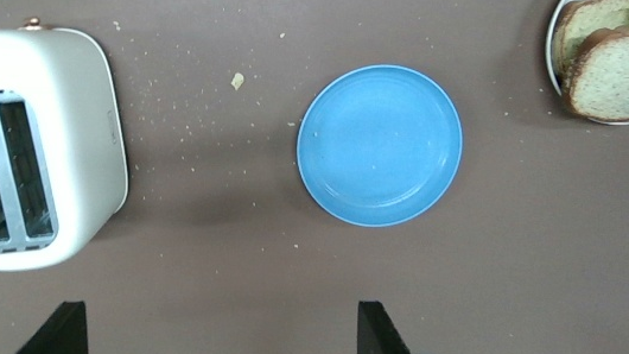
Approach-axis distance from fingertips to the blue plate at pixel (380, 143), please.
40.5 cm
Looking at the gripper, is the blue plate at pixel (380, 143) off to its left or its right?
right
